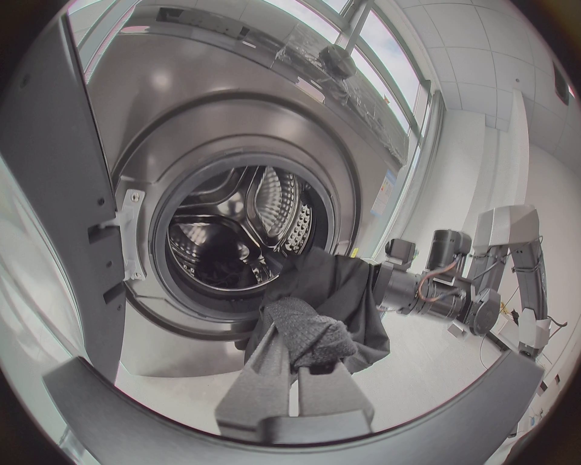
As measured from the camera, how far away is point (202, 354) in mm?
284

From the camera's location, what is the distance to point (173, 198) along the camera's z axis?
6.11 inches

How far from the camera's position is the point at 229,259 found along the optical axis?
1.586ft

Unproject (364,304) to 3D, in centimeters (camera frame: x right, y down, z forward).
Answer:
(9.0, 8.8, 17.0)

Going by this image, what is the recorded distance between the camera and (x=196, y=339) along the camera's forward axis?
25.5cm

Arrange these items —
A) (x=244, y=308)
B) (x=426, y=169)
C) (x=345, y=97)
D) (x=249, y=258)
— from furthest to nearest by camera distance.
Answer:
(x=426, y=169) → (x=249, y=258) → (x=244, y=308) → (x=345, y=97)

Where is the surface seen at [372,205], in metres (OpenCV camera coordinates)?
(0.185, -0.061, 0.330)

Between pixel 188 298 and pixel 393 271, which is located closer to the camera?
pixel 393 271

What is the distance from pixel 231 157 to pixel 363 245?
1.171 feet

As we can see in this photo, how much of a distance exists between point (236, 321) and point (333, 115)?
0.420 m

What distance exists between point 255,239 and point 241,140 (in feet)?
1.425

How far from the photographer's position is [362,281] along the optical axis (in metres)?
0.180

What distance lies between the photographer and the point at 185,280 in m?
0.259

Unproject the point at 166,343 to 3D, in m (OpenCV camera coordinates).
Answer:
(-0.252, 0.227, 0.227)

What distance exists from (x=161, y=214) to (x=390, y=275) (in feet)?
0.930

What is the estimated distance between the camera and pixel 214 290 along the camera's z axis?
312 millimetres

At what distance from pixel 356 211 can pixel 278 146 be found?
0.214 meters

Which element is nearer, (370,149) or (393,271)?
(393,271)

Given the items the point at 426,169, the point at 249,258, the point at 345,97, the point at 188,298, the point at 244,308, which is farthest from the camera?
the point at 426,169

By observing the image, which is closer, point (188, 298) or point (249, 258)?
point (188, 298)

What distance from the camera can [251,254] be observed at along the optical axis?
1.972 ft

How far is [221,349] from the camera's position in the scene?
305 millimetres
